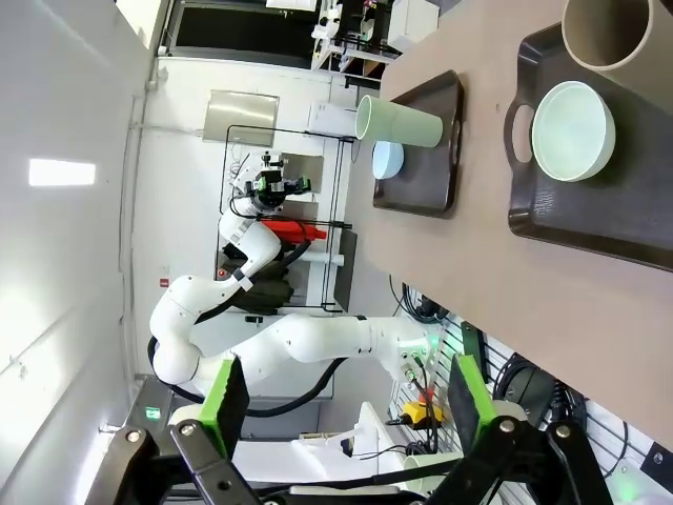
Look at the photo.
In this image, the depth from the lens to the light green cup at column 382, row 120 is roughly 26.0 inches.
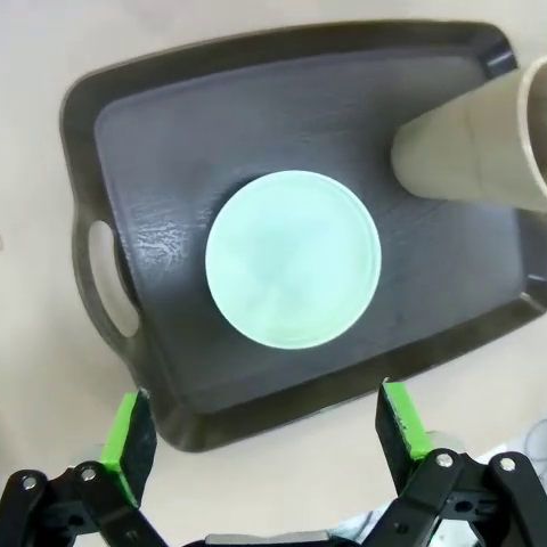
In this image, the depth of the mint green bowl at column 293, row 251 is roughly 10.4 inches.
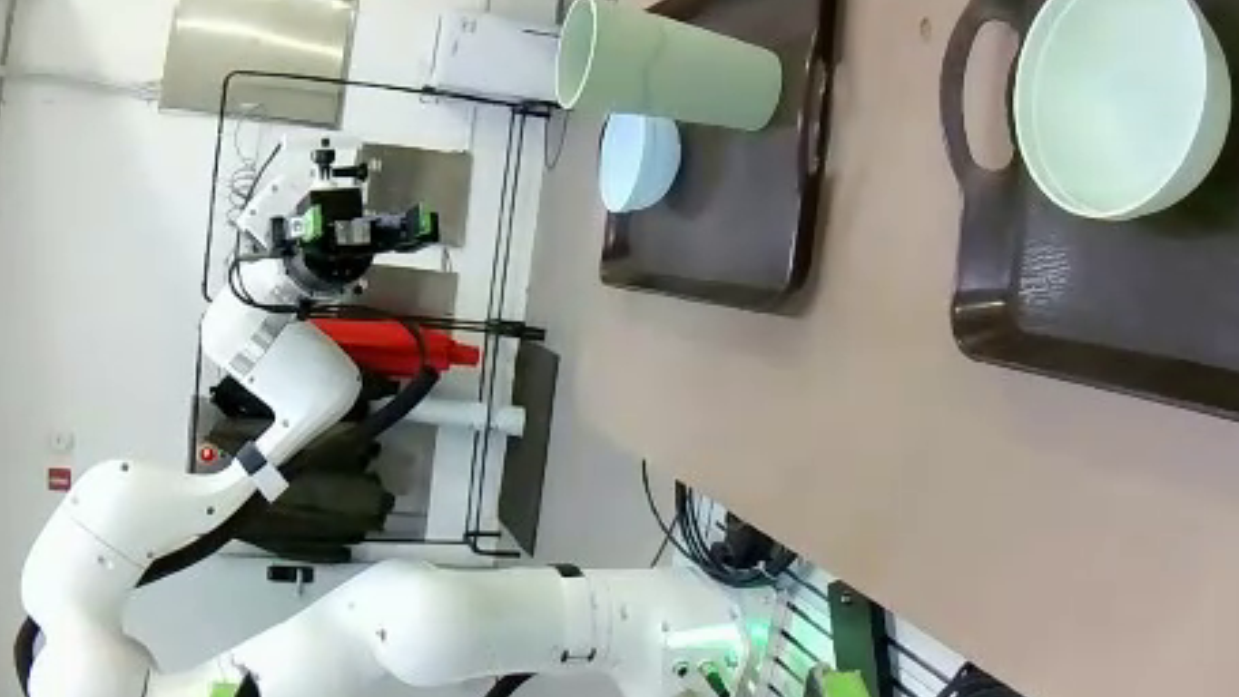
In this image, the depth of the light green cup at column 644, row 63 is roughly 26.2 inches.
